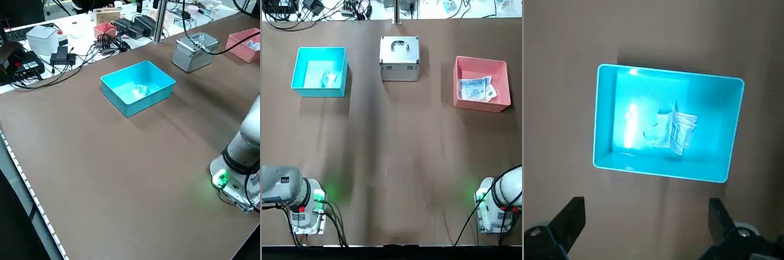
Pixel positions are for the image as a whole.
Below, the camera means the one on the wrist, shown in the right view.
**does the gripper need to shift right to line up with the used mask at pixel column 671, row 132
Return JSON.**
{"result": true}

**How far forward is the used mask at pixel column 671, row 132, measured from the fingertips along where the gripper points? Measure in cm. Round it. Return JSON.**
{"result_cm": 42}

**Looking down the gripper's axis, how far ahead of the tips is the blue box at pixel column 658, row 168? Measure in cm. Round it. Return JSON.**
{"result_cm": 37}

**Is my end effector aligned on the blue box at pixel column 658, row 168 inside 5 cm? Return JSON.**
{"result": false}

